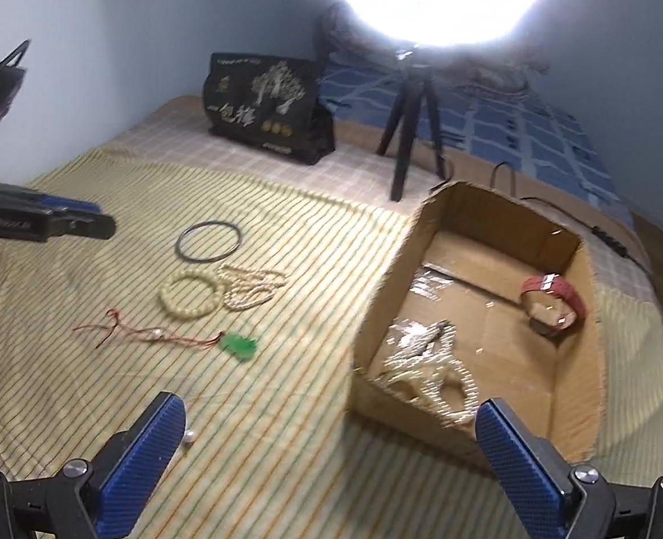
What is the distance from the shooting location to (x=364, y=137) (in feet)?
1.888

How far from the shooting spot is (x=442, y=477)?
198mm

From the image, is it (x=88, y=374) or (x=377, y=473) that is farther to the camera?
(x=88, y=374)

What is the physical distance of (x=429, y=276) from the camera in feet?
1.072

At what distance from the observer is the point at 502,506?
0.590 ft

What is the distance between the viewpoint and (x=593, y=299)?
9.68 inches

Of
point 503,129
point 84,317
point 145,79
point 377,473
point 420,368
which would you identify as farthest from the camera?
point 503,129

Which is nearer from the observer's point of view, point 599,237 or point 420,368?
point 420,368

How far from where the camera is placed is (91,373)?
0.769 ft

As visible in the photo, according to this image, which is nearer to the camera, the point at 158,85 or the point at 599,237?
the point at 599,237

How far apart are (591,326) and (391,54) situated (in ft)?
3.590

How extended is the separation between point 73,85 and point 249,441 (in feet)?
2.101

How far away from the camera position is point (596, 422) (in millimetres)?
164

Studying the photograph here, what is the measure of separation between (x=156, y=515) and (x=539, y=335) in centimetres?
34.4

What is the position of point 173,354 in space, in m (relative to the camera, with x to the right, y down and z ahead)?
(-0.126, 0.066, 0.255)

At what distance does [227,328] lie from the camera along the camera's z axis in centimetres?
27.6

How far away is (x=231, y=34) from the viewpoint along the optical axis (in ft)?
2.407

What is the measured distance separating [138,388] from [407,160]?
1.288 ft

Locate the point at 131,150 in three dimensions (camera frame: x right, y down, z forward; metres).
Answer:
(-0.335, -0.206, 0.502)

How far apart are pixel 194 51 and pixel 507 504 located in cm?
93.2

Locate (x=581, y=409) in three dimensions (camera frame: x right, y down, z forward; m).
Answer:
(0.180, 0.096, 0.190)

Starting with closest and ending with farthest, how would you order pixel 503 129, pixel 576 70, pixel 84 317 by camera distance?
pixel 84 317
pixel 503 129
pixel 576 70

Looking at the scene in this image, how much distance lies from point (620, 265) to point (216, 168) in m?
0.603
